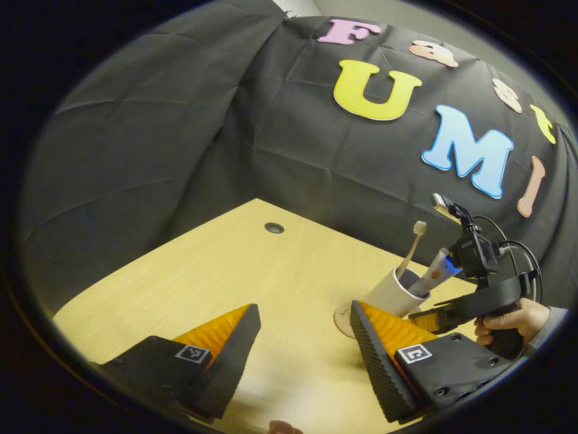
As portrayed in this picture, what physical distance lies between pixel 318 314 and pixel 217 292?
7.49 inches

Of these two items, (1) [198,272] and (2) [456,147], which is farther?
(2) [456,147]

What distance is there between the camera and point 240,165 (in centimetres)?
94.6

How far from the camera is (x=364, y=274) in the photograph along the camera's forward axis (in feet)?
1.61

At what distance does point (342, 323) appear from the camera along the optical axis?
30.0cm

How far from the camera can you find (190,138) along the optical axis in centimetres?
75.5

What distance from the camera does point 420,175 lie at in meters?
0.65

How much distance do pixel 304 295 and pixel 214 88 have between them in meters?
1.05

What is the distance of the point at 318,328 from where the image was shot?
0.930ft

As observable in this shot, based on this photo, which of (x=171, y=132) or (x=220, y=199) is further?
(x=220, y=199)

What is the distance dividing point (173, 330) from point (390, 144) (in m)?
0.93

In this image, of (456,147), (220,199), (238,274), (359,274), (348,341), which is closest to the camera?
(348,341)

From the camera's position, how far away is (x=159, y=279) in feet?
0.89

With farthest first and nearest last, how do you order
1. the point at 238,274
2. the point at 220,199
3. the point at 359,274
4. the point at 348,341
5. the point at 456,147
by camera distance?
the point at 220,199, the point at 456,147, the point at 359,274, the point at 238,274, the point at 348,341

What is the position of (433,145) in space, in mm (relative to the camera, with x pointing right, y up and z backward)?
(601, 353, -594)

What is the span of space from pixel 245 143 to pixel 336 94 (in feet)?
1.71

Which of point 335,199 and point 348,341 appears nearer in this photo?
point 348,341

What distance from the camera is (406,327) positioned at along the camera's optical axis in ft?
0.27

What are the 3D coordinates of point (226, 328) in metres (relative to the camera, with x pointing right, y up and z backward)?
(-0.042, -0.080, -0.099)

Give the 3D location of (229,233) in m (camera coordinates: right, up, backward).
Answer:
(-0.160, -0.049, -0.492)

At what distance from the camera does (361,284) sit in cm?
44.1

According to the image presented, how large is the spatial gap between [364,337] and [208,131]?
1055 mm

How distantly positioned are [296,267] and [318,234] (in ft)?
0.80
